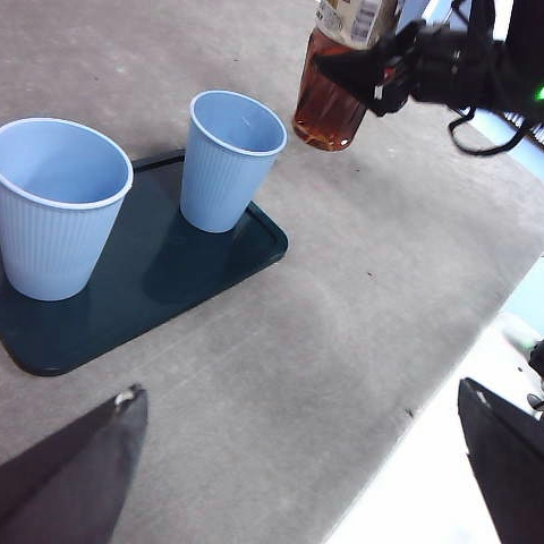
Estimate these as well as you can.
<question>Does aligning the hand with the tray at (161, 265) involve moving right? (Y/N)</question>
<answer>N</answer>
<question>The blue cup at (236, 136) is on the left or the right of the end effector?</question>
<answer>left</answer>
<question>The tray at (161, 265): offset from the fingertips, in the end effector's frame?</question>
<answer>left 0.121 m, down 0.075 m, forward 0.304 m</answer>
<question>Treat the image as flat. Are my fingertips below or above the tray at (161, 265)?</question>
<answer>below</answer>
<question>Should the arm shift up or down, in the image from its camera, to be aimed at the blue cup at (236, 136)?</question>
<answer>up</answer>
